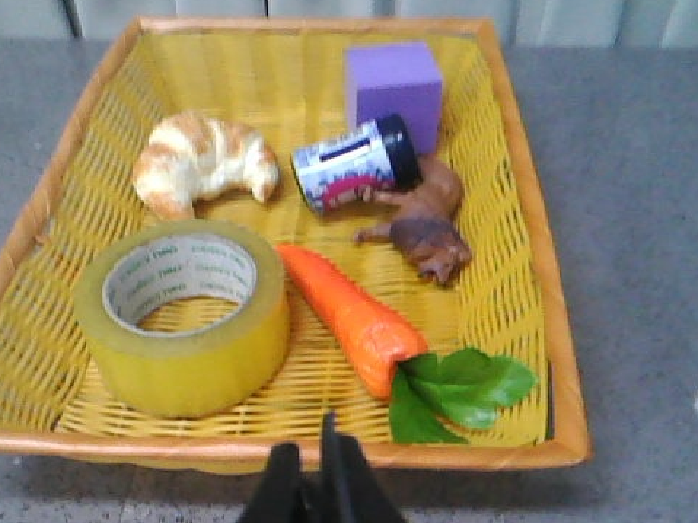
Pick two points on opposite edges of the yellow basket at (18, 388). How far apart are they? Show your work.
Real size ≈ 29.4 cm
Opposite edges: (5, 244), (552, 247)
Size in the image = √((552 − 5)² + (247 − 244)²) = 547 px
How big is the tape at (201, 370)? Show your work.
Real size ≈ 10.4 cm
Opposite edges: (93, 355), (284, 279)
Size in the image = √((284 − 93)² + (355 − 279)²) = 206 px
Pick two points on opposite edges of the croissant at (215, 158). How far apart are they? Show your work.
Real size ≈ 9.3 cm
Opposite edges: (133, 177), (268, 146)
Size in the image = √((268 − 133)² + (177 − 146)²) = 139 px
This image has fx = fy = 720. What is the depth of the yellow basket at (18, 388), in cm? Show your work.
Distance from the camera = focal length × real size / size in the image = 720 × 29.4 / 547 = 38.7 cm
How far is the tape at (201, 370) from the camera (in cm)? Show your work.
Distance from the camera = focal length × real size / size in the image = 720 × 10.4 / 206 = 36.3 cm
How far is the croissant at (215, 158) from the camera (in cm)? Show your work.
Distance from the camera = focal length × real size / size in the image = 720 × 9.3 / 139 = 48.2 cm
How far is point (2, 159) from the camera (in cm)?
56.8
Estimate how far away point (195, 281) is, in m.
0.432
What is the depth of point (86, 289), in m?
0.380
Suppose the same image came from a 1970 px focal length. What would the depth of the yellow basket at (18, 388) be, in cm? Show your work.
Distance from the camera = focal length × real size / size in the image = 1970 × 29.4 / 547 = 105.9 cm
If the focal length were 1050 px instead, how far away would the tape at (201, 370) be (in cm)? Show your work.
Distance from the camera = focal length × real size / size in the image = 1050 × 10.4 / 206 = 53.0 cm
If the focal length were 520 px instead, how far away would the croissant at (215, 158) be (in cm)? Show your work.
Distance from the camera = focal length × real size / size in the image = 520 × 9.3 / 139 = 34.8 cm
